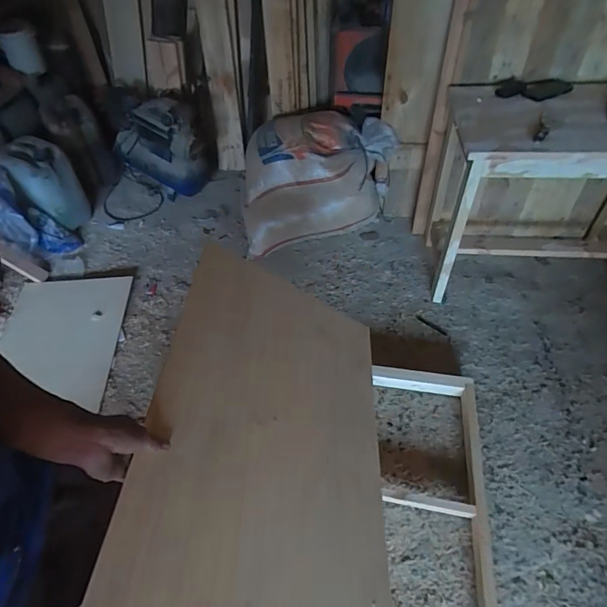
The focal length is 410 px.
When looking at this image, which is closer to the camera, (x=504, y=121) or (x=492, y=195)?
(x=504, y=121)

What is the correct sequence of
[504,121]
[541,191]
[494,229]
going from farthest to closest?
[494,229]
[541,191]
[504,121]

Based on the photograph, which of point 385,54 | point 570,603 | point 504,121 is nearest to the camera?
point 570,603

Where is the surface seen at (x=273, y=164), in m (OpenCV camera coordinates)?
(-0.132, -0.603, 1.746)

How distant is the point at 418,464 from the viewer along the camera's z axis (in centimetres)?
133.9

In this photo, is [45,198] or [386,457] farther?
[45,198]

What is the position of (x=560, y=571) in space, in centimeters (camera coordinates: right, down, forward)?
(68.0, 70.7, 114.5)

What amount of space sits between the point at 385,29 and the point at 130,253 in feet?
4.892

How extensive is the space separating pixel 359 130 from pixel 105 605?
6.131ft

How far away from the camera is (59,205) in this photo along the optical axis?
1.946 meters

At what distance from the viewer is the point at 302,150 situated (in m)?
1.723

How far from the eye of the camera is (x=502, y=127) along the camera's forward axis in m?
1.283

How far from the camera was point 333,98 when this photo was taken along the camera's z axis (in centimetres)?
183.6

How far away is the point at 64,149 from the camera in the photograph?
1974 mm

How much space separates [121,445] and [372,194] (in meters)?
1.723

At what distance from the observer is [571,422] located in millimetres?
1392

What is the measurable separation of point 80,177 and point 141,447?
1.879 meters

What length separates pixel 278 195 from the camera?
1.798 metres

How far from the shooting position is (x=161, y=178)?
2.183 meters

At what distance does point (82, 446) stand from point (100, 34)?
8.390 ft

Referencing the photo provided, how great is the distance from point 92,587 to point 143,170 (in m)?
2.110

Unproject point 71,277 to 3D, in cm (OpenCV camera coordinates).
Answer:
(-106.2, -12.4, 185.1)

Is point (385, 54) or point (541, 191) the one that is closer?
point (385, 54)
